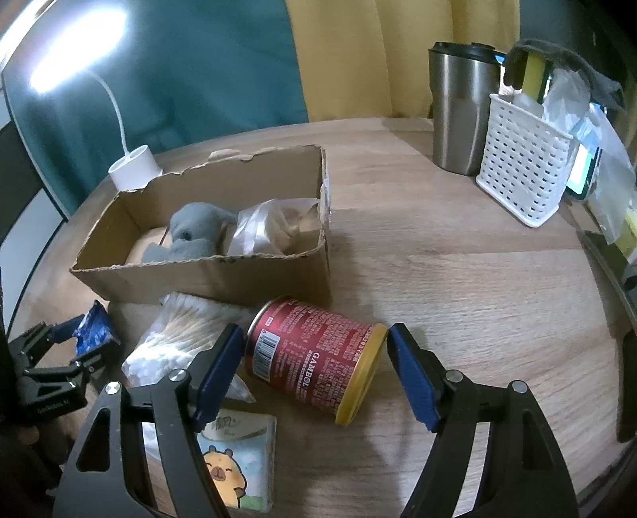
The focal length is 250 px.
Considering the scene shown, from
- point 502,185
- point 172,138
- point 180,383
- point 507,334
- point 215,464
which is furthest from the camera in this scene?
point 172,138

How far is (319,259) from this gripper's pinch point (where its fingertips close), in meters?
0.039

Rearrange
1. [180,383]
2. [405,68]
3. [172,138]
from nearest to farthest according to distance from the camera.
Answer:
[180,383] → [405,68] → [172,138]

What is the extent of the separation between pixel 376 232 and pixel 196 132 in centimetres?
47.2

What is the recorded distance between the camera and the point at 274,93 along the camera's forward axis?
1.240 ft

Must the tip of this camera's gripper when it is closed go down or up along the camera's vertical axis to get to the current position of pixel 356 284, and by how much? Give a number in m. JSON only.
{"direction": "up", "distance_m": 0.020}

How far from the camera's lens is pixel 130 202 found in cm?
23.6

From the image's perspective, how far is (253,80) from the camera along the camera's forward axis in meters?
0.353

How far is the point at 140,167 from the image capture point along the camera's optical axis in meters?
0.327

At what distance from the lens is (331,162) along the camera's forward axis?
1.013 feet

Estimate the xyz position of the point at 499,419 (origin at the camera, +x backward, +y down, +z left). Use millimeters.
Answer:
(-53, 53, -63)

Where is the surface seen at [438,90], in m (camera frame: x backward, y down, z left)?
(-0.199, -0.193, -0.139)

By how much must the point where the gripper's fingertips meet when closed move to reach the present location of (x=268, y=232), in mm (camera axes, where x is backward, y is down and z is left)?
(-32, -57, 31)

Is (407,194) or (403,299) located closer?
(403,299)

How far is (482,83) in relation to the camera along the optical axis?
0.512ft

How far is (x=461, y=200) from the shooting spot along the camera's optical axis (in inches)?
9.01

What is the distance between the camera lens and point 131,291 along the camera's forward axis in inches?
6.87

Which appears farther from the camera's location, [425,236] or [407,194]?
[407,194]

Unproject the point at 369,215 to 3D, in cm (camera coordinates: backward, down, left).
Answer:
(-23.2, -4.6, -5.4)

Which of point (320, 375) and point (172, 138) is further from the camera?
point (172, 138)

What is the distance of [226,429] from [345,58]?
19.28 inches

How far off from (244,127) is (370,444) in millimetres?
540

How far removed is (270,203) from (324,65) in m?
0.328

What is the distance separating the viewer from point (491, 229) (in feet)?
0.648

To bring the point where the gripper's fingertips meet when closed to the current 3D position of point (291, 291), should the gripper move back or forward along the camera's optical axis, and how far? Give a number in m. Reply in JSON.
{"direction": "forward", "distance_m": 0.023}

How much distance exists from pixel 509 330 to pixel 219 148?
51.0cm

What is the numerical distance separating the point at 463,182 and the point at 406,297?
0.185 metres
